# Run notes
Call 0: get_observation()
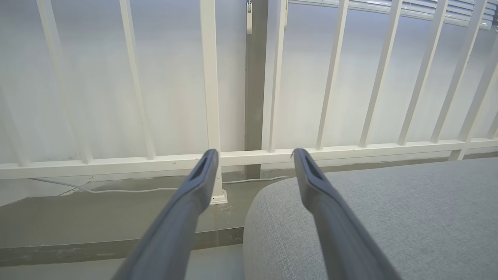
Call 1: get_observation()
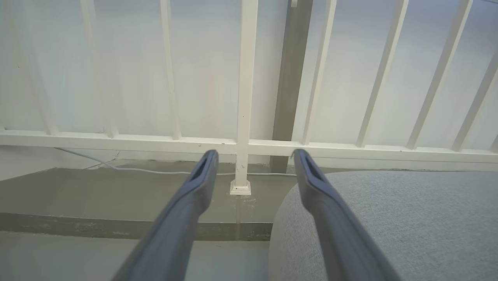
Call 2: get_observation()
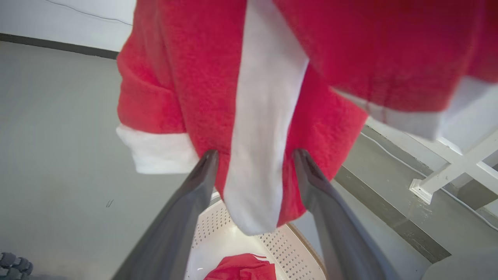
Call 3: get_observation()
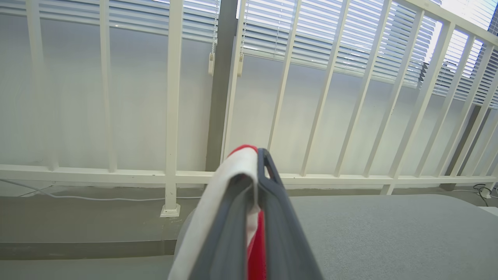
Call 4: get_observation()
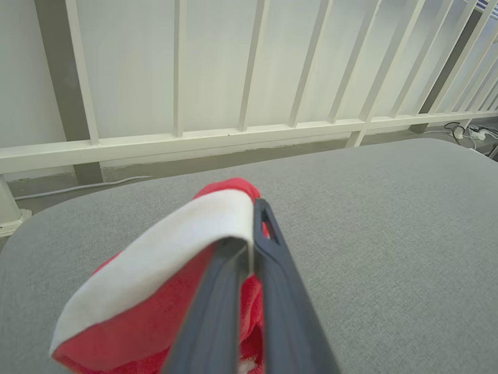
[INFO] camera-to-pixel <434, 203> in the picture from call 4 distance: 15 inches.
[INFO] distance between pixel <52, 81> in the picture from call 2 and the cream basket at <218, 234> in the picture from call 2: 36 inches.
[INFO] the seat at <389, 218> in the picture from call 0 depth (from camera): 11 inches.
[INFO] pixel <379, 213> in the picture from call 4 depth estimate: 13 inches.
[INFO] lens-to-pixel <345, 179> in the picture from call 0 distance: 15 inches.
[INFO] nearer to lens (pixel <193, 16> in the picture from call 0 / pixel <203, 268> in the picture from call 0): Pixel <203, 268> in the picture from call 0.
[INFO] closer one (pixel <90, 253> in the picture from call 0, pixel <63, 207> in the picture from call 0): Pixel <90, 253> in the picture from call 0.
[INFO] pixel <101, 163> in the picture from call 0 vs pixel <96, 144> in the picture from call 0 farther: Pixel <96, 144> in the picture from call 0.
